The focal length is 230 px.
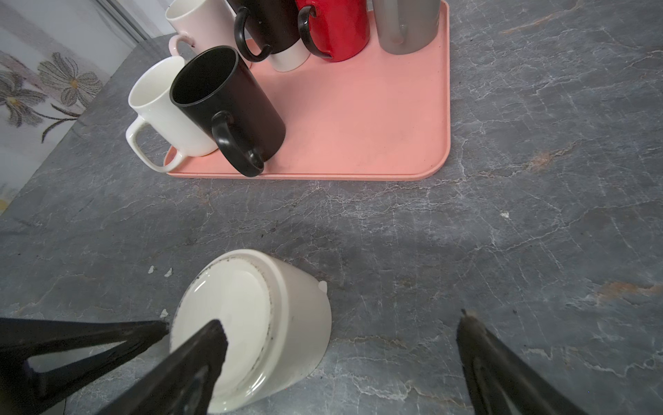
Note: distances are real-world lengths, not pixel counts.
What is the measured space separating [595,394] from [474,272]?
0.084m

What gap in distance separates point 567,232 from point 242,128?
0.298 m

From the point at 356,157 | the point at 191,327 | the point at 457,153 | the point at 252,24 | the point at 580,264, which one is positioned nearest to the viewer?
the point at 191,327

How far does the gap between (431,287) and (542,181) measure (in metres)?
0.124

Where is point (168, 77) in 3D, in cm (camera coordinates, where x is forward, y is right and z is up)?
(30.5, -22.5, 14.8)

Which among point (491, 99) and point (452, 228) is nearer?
point (452, 228)

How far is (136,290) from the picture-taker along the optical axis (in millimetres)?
271

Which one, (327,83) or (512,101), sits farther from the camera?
(327,83)

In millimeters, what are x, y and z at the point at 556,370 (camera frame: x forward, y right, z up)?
(146, 135, -100)

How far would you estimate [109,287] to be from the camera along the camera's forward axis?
285 mm

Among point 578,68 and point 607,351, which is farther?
point 578,68

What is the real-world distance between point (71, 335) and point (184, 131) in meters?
0.226

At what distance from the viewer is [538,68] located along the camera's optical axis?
241mm

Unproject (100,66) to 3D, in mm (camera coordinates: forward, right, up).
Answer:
(598, -616, 317)

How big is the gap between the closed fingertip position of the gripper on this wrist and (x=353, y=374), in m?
0.110

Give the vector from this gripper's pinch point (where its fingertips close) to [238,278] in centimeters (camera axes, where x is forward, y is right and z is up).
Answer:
(4.8, -6.1, 0.5)

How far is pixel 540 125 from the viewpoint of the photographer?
21.5 centimetres

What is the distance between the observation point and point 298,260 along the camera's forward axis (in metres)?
0.228

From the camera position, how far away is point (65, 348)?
127 mm

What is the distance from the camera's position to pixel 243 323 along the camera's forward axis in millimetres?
131

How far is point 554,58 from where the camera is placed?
24.0 centimetres

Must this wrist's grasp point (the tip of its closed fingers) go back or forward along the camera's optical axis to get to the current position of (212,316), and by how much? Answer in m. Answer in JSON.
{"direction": "forward", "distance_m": 0.045}

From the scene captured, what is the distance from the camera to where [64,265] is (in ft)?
1.077

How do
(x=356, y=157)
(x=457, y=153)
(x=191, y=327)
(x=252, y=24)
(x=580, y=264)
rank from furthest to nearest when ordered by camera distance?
1. (x=252, y=24)
2. (x=356, y=157)
3. (x=457, y=153)
4. (x=580, y=264)
5. (x=191, y=327)

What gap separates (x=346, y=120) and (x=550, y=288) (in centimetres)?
23.7

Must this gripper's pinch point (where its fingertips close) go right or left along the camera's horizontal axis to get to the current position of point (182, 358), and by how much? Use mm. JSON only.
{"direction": "left", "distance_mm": 47}

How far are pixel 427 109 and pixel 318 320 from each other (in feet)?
0.727
